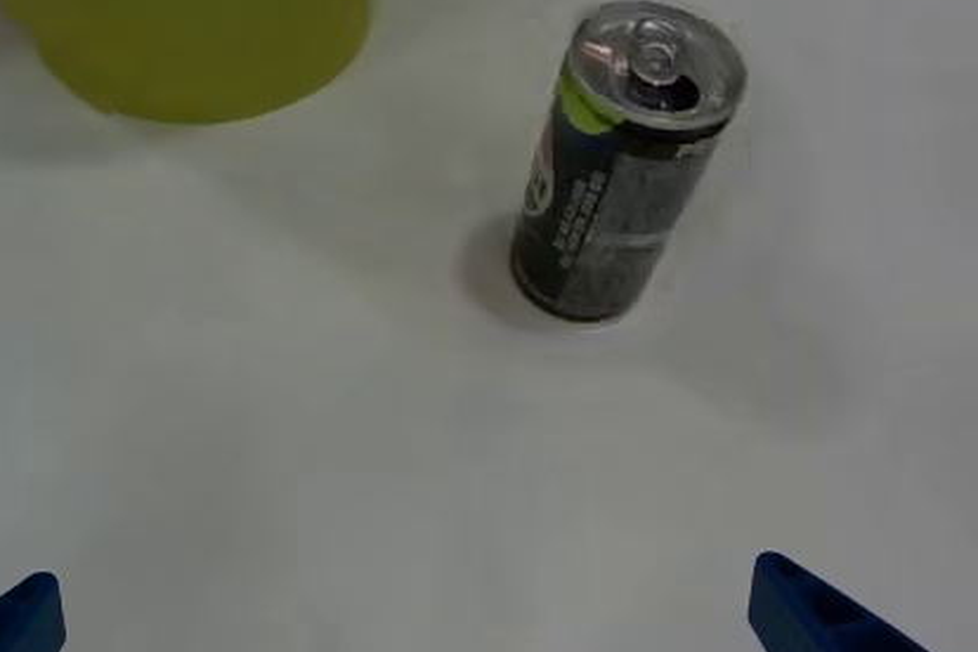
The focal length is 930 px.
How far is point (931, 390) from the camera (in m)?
0.335
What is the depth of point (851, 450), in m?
0.318
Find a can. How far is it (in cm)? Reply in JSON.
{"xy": [634, 114], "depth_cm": 25.8}
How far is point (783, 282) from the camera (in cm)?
35.6
